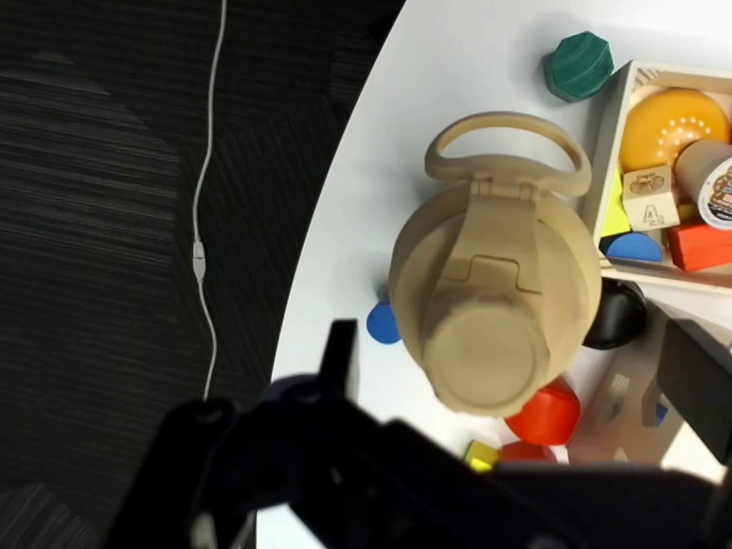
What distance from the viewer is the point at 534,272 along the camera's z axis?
6.64 inches

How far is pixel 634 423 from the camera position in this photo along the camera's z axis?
357mm

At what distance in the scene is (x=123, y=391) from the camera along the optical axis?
145.4cm

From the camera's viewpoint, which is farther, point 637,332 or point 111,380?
point 111,380

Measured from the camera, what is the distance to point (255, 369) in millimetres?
1369

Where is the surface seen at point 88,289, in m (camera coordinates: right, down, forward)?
(-0.671, 0.036, 1.410)

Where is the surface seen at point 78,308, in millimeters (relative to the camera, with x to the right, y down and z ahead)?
(-703, 84, 1426)

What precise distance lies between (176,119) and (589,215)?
3.612 feet

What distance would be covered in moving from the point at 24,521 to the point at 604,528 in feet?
6.304

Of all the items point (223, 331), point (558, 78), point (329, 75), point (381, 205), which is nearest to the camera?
point (558, 78)

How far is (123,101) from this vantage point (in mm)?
1290

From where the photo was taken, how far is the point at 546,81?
386 millimetres

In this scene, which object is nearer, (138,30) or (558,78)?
(558,78)

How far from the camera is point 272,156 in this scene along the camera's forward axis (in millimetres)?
1250

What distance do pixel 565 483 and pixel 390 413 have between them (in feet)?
1.274

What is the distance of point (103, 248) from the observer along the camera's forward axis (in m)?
1.378

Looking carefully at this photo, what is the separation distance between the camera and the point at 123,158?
1.320 m

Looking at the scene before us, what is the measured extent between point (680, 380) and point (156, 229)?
1332mm

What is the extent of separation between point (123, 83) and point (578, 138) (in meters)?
1.168

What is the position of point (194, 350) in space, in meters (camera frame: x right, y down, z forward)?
(-0.415, 0.185, 1.389)

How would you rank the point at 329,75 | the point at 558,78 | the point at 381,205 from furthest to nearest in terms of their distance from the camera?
1. the point at 329,75
2. the point at 381,205
3. the point at 558,78

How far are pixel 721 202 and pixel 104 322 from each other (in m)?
1.397

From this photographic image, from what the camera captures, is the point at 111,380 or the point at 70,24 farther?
the point at 111,380
